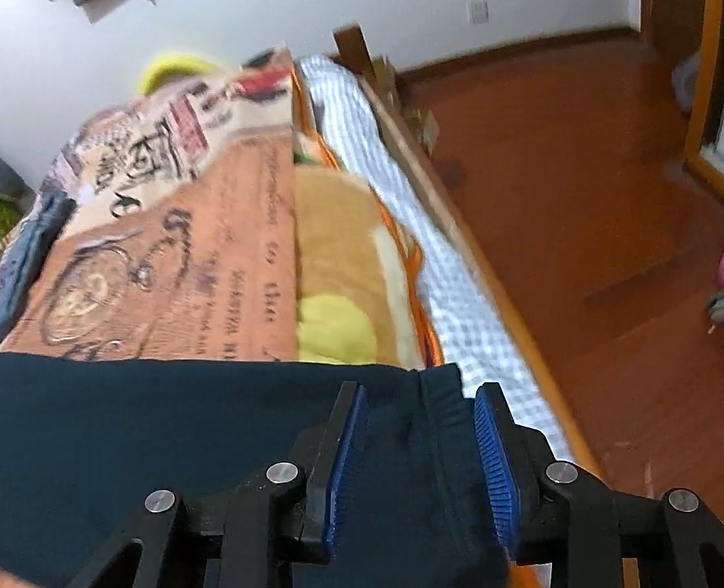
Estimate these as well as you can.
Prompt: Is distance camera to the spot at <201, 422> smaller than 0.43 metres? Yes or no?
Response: yes

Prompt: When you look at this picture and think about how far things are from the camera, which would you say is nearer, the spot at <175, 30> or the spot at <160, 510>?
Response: the spot at <160, 510>

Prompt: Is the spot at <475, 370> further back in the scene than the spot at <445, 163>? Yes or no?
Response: no

